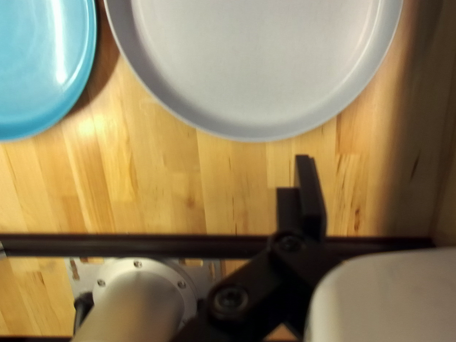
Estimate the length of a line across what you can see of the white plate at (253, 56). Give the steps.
Actual size ≈ 22.4 cm
Opposite edges: (129, 62), (380, 62)
Size in the image = 380 - 129 = 251 px
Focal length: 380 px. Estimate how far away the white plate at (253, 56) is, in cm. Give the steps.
Depth = focal length · actual size / size in the image = 380 · 22.4 / 251 = 33.9 cm
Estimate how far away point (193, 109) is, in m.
0.371
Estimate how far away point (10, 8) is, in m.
0.348
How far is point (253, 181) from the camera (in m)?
0.406
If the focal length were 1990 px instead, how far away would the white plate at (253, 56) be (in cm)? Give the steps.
Depth = focal length · actual size / size in the image = 1990 · 22.4 / 251 = 177.6 cm
